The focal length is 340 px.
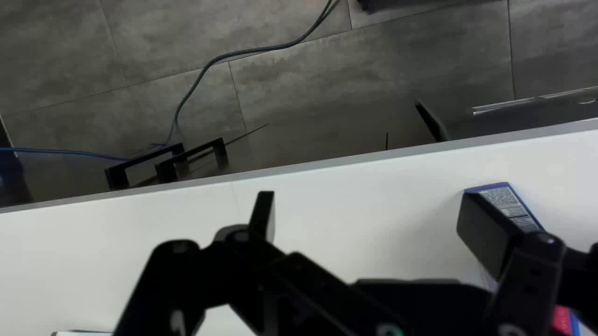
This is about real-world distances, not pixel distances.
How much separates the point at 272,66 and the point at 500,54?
2.470 ft

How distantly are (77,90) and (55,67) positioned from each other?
0.138 metres

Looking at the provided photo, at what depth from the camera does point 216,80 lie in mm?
1327

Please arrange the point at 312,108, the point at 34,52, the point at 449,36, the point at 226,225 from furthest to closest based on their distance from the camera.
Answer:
1. the point at 34,52
2. the point at 312,108
3. the point at 449,36
4. the point at 226,225

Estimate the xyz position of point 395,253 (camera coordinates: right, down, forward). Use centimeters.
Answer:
(10.5, 9.4, 38.2)

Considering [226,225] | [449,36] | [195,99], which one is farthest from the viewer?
[195,99]

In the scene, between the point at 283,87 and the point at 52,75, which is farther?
the point at 52,75

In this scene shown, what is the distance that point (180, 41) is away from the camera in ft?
4.341

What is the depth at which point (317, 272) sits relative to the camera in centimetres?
9.1

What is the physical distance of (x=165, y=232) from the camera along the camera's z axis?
457mm

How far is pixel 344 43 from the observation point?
1.171 metres

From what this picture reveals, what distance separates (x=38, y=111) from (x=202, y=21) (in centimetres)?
96.1

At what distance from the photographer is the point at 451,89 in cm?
113.2

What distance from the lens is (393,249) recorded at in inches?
15.03

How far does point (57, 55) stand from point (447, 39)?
1.575 meters

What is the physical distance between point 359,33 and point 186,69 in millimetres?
681

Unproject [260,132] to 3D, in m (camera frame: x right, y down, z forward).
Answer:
(-0.156, -0.140, 1.299)

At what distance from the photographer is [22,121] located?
1.644 metres

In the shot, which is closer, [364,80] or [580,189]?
[580,189]

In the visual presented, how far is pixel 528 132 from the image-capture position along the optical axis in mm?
334

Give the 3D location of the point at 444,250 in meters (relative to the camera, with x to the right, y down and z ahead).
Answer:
(0.152, 0.087, 0.367)

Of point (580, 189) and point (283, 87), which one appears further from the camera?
point (283, 87)

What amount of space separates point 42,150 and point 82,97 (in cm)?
35.2
